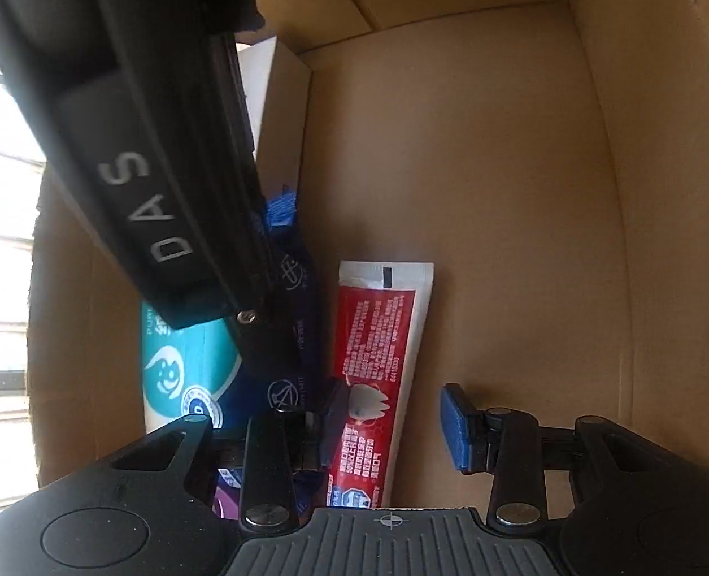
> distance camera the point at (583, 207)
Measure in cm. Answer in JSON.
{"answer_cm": 13.8}
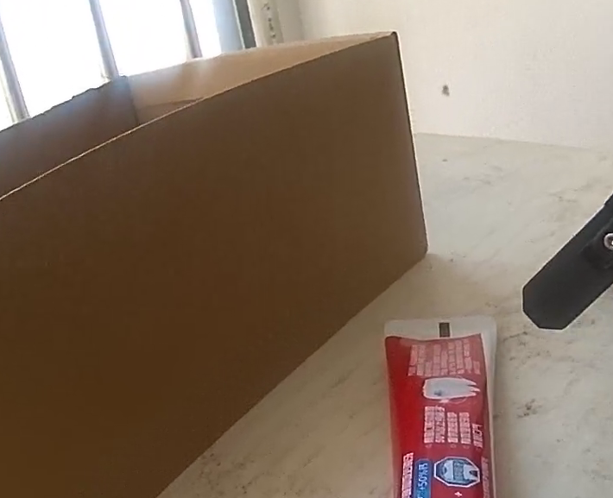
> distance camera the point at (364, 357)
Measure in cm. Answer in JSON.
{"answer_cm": 22.9}
